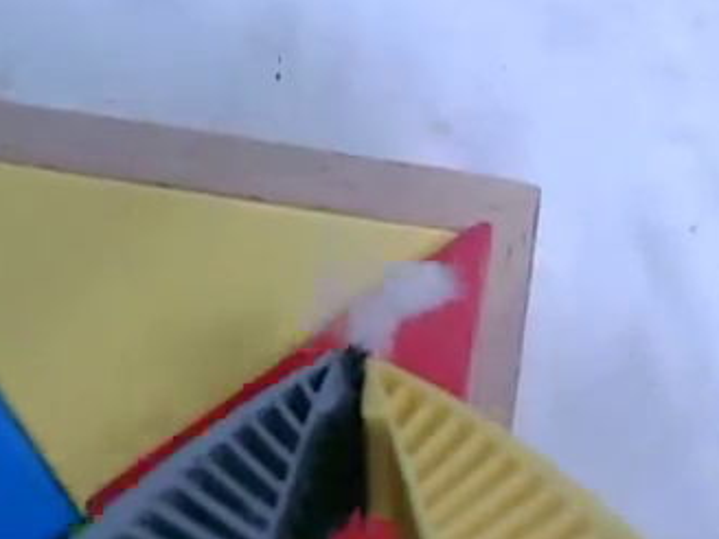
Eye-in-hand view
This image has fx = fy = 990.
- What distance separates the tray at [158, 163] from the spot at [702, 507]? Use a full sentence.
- Between the tray at [158, 163] and the spot at [702, 507], the distance is 100 millimetres.
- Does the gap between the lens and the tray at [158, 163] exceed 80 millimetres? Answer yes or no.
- Yes.
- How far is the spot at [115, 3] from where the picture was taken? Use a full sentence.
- The camera sees the spot at [115, 3] at a depth of 167 millimetres.
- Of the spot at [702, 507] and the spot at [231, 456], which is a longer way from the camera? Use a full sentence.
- In terms of distance to the camera, between the spot at [702, 507] and the spot at [231, 456] the larger belongs to the spot at [702, 507].
